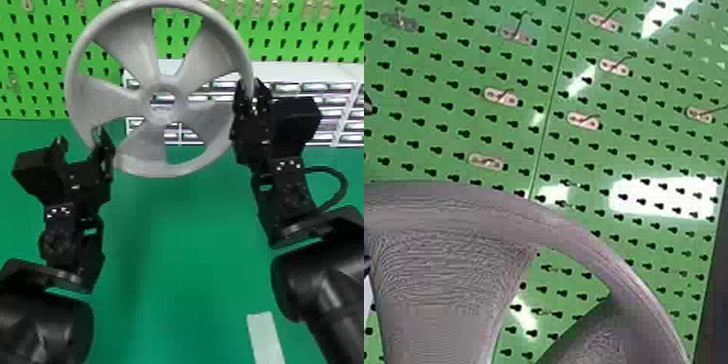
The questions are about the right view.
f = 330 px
the surface at column 364, row 61 depth value:
26.1 in
depth to the surface at column 561, row 94:
31.1 in
the surface at column 380, row 126 depth estimate:
25.8 in
